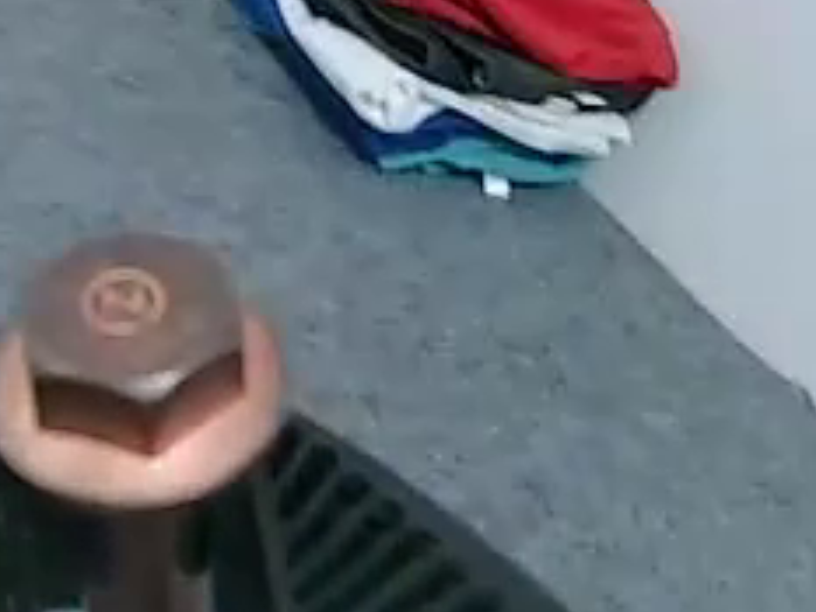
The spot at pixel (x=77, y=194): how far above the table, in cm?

0.0

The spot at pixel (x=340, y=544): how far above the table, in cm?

25.3

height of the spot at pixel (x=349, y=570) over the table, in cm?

25.3

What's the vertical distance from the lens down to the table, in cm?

32.0

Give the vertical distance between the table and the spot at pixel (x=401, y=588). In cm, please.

25.6

